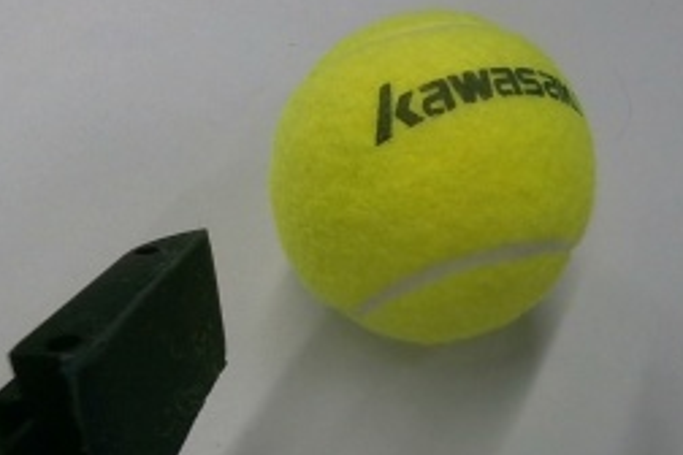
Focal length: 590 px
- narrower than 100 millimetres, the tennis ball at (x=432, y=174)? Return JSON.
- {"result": true}
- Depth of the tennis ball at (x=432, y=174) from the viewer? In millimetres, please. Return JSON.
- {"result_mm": 96}
